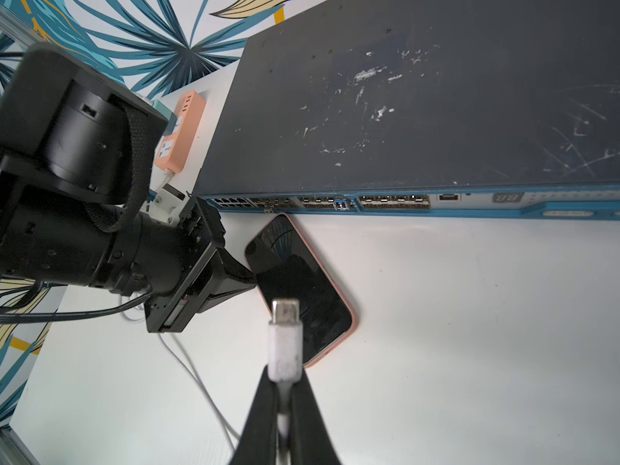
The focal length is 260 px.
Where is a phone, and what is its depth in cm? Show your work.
Position in the image: (285, 264)
Edge pixels: (259, 232), (334, 346)
Apparent size = sqrt((334 - 259)^2 + (346 - 232)^2) = 136 px
True size: about 15.2 cm
Distance = focal length * true size / apparent size = 260 * 15.2 / 136 = 29.1 cm
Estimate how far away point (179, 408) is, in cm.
30.4
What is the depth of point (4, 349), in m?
0.535
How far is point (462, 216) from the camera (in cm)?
22.3
